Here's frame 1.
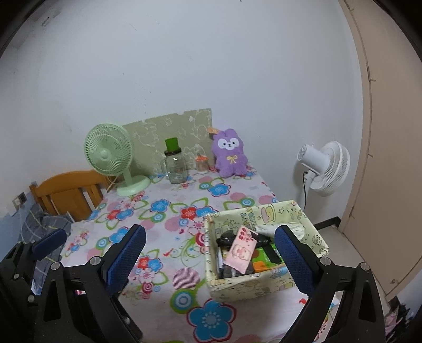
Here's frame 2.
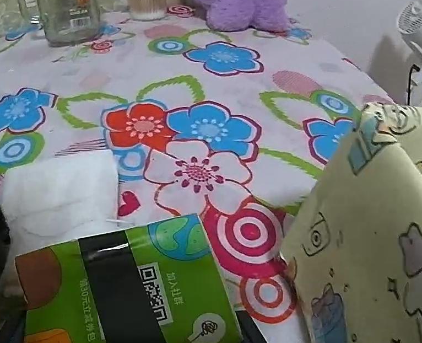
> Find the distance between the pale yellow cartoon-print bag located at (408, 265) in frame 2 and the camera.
approx. 7.7 cm
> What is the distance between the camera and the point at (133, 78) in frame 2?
approx. 31.2 cm
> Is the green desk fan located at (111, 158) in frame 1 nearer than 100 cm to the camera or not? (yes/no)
yes
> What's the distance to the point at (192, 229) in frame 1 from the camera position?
approx. 42.3 cm
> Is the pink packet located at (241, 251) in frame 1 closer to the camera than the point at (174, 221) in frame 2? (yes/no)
no
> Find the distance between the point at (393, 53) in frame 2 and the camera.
approx. 70.6 cm
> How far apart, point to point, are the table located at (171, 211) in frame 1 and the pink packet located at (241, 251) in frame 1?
approx. 30.8 cm
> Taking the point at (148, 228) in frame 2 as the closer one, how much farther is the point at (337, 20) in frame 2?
approx. 50.3 cm
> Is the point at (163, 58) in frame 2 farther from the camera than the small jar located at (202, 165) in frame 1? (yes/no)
no
